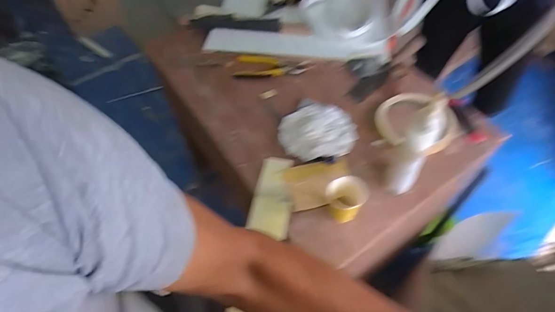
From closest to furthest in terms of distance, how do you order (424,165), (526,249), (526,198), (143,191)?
(143,191) < (424,165) < (526,249) < (526,198)

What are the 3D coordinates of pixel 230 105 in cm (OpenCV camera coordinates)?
(-13.4, -14.6, 94.2)

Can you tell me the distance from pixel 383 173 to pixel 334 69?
379 millimetres

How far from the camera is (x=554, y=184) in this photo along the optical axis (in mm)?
1649

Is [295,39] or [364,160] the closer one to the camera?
[364,160]

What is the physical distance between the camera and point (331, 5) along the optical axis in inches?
42.96

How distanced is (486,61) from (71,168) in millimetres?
1363

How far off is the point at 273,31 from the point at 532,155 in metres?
1.53

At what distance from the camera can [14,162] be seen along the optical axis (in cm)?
14.4

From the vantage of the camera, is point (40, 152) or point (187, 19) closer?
point (40, 152)

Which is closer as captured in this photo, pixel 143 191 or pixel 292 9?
pixel 143 191

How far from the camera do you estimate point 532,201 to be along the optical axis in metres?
1.61

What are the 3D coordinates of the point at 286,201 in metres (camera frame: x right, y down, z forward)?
(0.020, 0.104, 0.757)

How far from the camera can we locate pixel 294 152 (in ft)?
2.67

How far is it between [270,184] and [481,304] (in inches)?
27.59

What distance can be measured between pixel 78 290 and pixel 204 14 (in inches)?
42.93

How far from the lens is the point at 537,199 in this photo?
1.62m

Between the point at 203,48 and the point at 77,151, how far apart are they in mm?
977

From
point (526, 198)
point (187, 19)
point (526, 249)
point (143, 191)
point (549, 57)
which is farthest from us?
point (549, 57)

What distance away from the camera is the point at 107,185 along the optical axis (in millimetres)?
184

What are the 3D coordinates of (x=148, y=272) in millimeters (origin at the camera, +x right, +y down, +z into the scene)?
(-87, 79, 224)

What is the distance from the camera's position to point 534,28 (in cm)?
95.0

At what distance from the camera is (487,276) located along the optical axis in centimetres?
95.6
